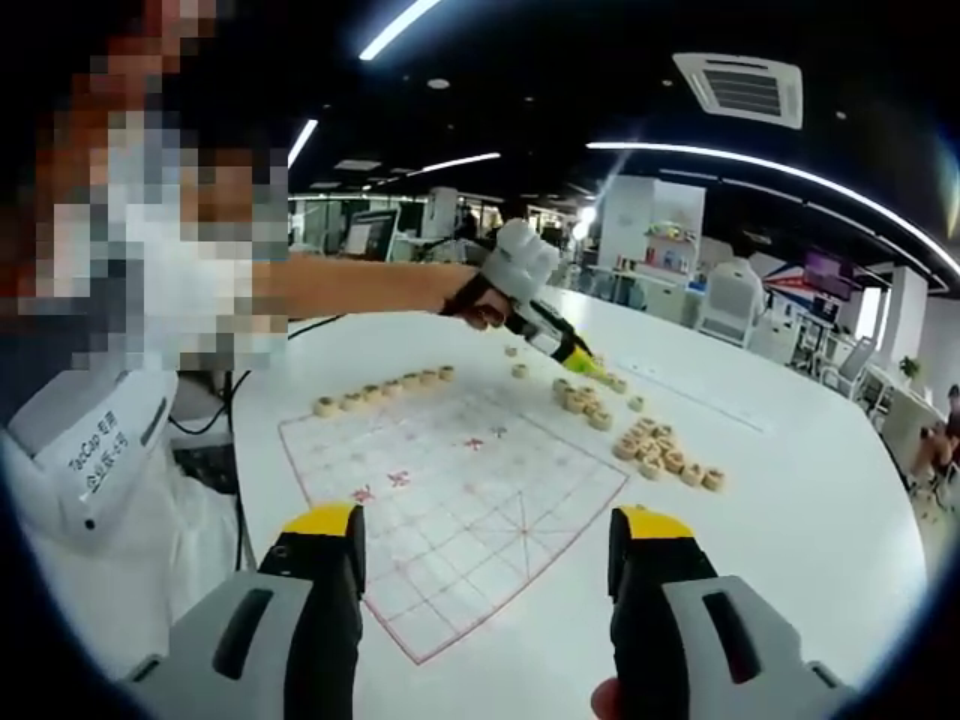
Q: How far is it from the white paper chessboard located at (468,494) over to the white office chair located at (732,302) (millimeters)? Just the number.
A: 2593
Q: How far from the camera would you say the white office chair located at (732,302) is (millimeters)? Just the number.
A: 1884
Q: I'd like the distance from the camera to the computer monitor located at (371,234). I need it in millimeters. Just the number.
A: 869
